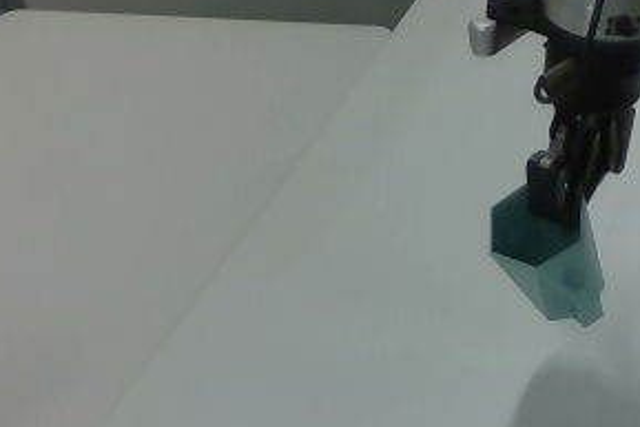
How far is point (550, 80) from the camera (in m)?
0.987
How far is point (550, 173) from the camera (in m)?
0.993
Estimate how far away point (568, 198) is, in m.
1.029
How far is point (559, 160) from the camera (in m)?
0.990
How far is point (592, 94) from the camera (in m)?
0.970
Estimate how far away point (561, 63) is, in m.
0.970
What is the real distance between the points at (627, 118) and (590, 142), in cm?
6.8
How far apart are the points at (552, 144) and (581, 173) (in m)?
0.049
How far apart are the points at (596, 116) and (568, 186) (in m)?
0.057
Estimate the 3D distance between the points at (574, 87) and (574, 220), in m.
0.132
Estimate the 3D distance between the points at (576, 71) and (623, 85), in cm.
3.5
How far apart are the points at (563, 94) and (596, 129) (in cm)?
4.2
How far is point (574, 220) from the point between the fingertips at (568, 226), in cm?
1.7
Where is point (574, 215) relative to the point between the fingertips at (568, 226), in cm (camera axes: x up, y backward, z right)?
0.7, 1.9, 0.3
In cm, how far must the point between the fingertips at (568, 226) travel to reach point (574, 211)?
2.4
